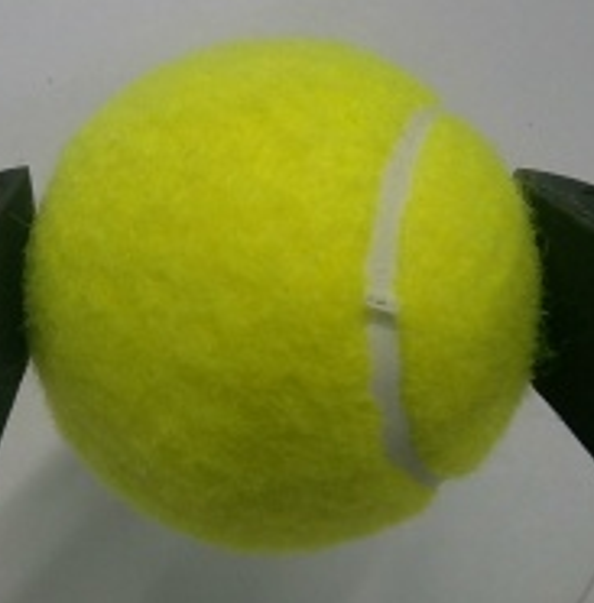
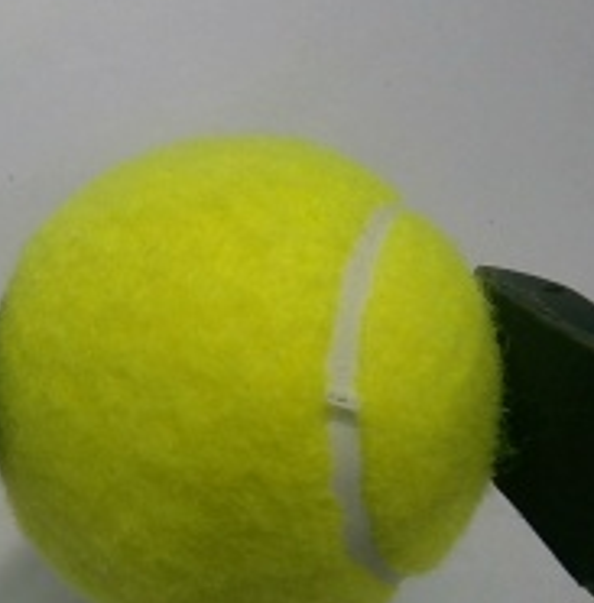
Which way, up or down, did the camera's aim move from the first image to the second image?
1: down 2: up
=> 2
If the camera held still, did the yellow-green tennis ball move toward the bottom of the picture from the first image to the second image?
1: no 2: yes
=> 2
